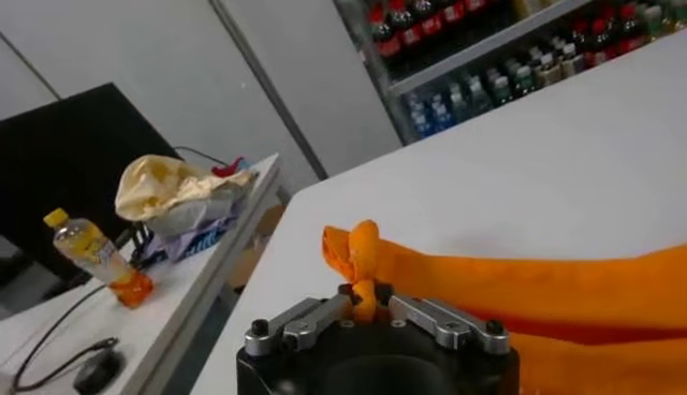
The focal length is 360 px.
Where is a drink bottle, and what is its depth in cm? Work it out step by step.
Location: (98, 258)
Opposite edges: (85, 270), (110, 240)
Apparent size = sqrt((110 - 85)^2 + (270 - 240)^2) = 39 px
True size: about 7.0 cm
Depth = focal length * true size / apparent size = 360 * 7.0 / 39 = 64.6 cm
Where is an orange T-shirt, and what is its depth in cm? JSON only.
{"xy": [515, 295], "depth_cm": 26.2}
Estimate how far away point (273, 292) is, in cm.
48.5
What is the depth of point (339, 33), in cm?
172.3
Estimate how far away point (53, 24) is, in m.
1.884
